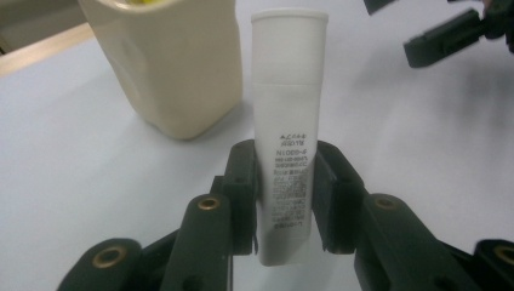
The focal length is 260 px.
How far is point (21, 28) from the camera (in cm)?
114.4
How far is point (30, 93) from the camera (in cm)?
26.6
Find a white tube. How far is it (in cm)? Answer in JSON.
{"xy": [290, 29], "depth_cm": 7.7}
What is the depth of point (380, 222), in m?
0.06
